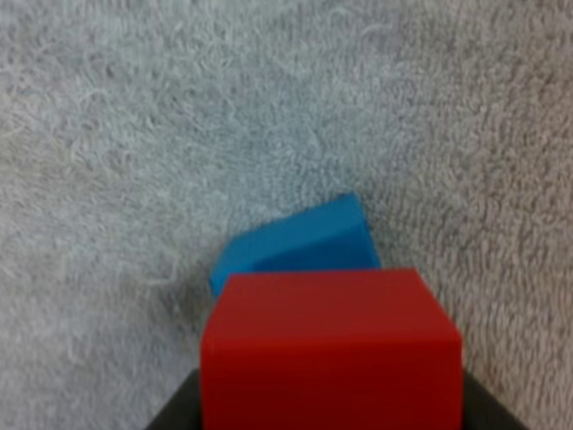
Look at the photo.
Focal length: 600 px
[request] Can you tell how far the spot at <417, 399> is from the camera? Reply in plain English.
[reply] Roughly 8.6 centimetres.
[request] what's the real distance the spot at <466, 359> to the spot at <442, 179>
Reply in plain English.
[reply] About 5.8 centimetres, straight-line.
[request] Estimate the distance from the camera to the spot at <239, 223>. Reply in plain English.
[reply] Approximately 17.5 centimetres.
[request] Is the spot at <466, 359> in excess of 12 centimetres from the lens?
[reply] Yes
